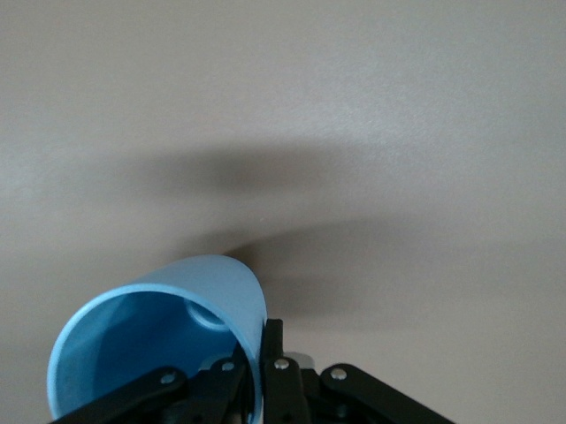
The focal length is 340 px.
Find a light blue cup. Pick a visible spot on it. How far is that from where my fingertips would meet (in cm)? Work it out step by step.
Where the fingertips would meet: pixel (262, 337), depth ≈ 16.4 cm
Light blue cup: pixel (181, 317), depth ≈ 21.5 cm
Forward = object depth − fingertip depth = 21.5 − 16.4 = 5.1 cm
Right of the fingertips ≈ -5.4 cm
Down from the fingertips ≈ 0.6 cm
Straight-line distance = √(forward² + right² + down²) = √(5.1² + (-5.4)² + 0.6²) = 7.5 cm
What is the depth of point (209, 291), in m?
0.134
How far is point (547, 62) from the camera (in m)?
0.202
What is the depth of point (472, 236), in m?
0.224
